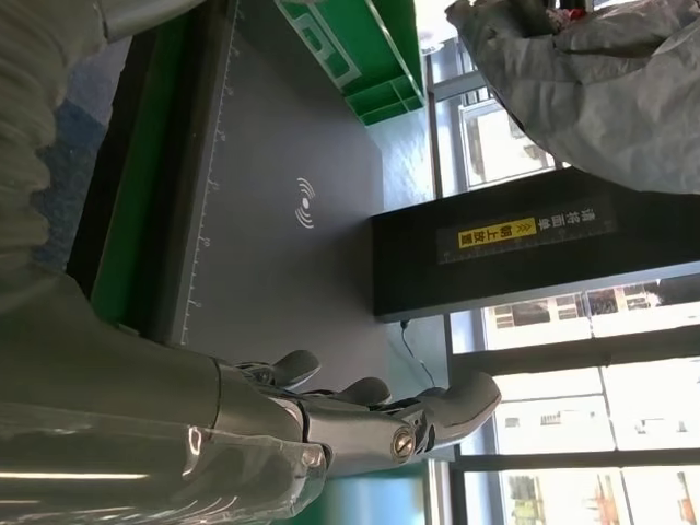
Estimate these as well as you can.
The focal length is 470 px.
Less than 810 millimetres between the lens and the spot at pixel [480, 264]?

yep

Estimate depth: the spot at pixel [167, 276].

about 329 millimetres

is the spot at pixel [164, 315] closer than 700 millimetres to the camera

yep

Tell which is farther away: the spot at pixel [673, 232] or the spot at pixel [450, 300].

the spot at pixel [450, 300]

Distance from the spot at pixel [590, 195] to the spot at pixel [681, 228]?

about 98 millimetres

Compute the depth of the spot at pixel [590, 195] in camera coordinates.

about 525 millimetres

Estimate depth: the spot at pixel [681, 228].

about 469 millimetres

